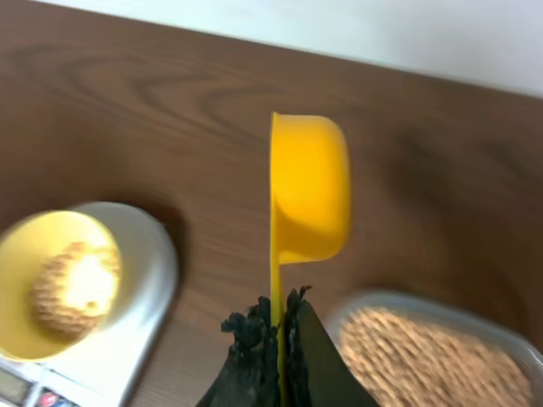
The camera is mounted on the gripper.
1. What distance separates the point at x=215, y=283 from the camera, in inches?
~14.3 inches
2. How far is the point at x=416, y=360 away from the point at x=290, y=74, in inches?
~13.3 inches
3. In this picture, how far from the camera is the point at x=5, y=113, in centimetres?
~46.7 centimetres
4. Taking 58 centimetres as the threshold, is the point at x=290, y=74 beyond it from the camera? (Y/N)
N
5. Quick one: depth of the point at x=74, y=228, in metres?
~0.330 metres
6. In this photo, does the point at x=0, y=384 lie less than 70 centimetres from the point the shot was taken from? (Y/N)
Y
